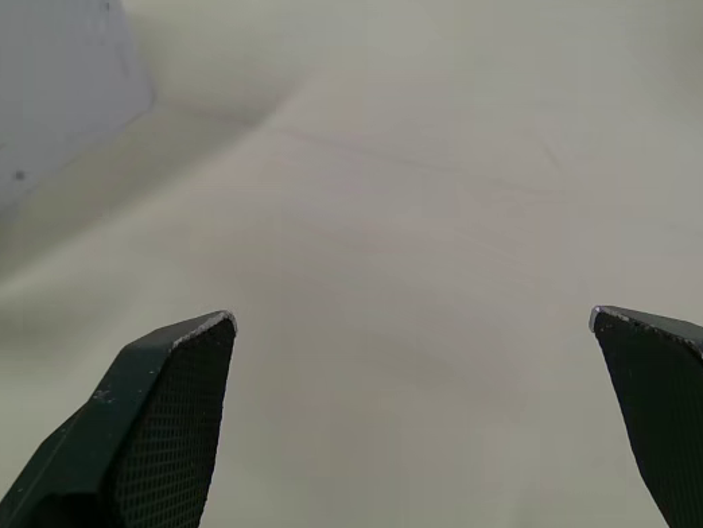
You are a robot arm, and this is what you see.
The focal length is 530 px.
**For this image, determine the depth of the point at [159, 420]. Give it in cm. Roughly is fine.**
About 7cm.

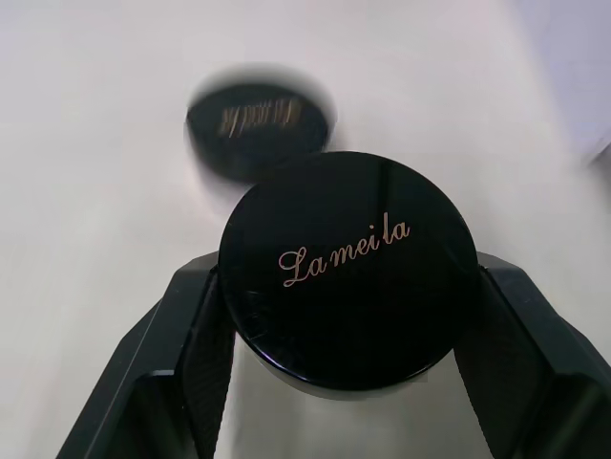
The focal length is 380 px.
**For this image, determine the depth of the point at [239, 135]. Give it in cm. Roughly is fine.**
About 14cm.

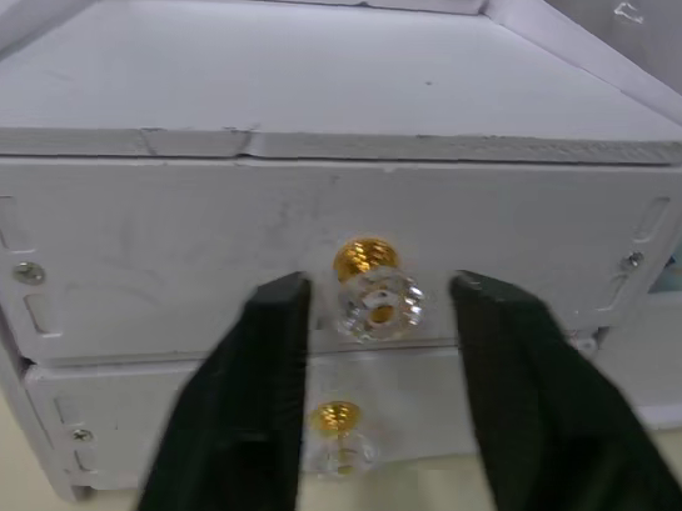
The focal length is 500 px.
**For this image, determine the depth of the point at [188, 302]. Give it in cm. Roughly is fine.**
About 11cm.

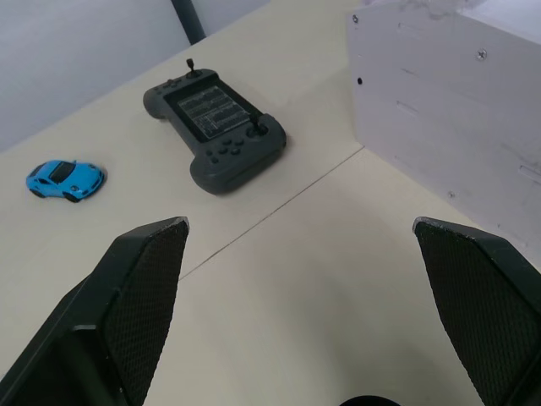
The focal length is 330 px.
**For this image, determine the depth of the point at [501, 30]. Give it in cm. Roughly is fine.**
About 15cm.

